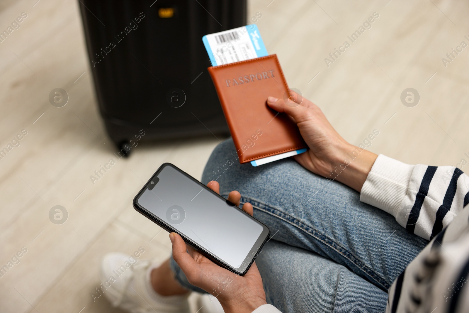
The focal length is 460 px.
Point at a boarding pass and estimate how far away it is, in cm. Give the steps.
Location: (240, 52)
Edges: (229, 29), (279, 159)
Apparent size = sqrt((279 - 229)**2 + (159 - 29)**2) = 139 px
Physical size ~ 17.7 cm
Depth = focal length * physical size / apparent size = 460 * 17.7 / 139 = 58.6 cm
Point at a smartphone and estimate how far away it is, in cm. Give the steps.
Location: (201, 218)
Edges: (146, 183), (257, 254)
Apparent size = sqrt((257 - 146)**2 + (254 - 183)**2) = 132 px
Physical size ~ 14.4 cm
Depth = focal length * physical size / apparent size = 460 * 14.4 / 132 = 50.2 cm
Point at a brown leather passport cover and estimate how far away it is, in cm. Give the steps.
Location: (255, 108)
Edges: (238, 62), (273, 155)
Apparent size = sqrt((273 - 238)**2 + (155 - 62)**2) = 99 px
Physical size ~ 11.9 cm
Depth = focal length * physical size / apparent size = 460 * 11.9 / 99 = 55.3 cm
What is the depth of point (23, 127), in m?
0.757
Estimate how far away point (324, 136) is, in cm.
53.0
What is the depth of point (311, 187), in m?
0.507
